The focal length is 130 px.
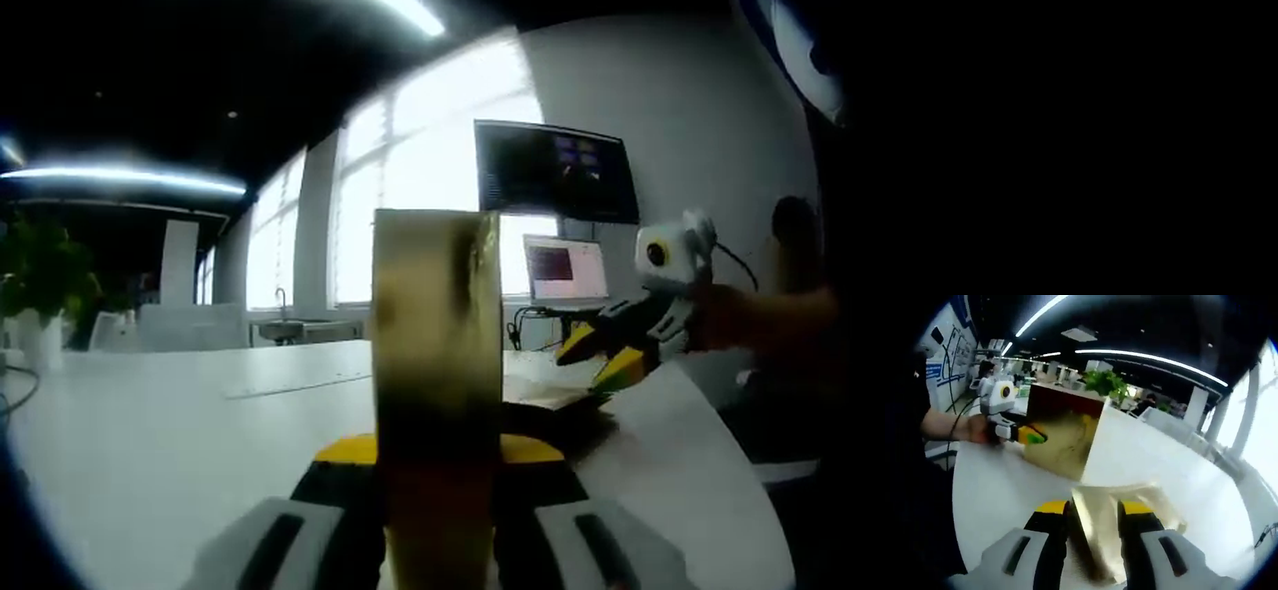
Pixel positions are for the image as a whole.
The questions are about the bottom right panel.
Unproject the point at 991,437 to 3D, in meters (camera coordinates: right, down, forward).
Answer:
(-0.239, -0.013, 0.243)

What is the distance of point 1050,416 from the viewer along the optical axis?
19.6cm

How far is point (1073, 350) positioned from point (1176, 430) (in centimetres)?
526.6

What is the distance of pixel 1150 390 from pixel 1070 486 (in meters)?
5.133

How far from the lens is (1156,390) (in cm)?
423.6

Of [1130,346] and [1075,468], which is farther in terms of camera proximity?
[1130,346]

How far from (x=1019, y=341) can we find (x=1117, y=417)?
5.842m

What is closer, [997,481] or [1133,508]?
[1133,508]

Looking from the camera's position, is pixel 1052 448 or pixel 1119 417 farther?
pixel 1119 417

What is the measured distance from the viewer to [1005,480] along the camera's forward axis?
0.182 meters

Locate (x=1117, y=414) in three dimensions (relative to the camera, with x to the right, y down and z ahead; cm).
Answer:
(21.7, -24.5, 107.3)

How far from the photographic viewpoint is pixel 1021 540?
4.7 cm

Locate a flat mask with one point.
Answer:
[1100, 521]

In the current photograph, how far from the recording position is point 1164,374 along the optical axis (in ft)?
12.905

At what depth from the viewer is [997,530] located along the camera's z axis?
10.4 cm

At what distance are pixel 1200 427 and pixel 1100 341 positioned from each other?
16.020 ft

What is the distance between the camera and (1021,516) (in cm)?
14.1

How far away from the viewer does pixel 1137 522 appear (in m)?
0.073
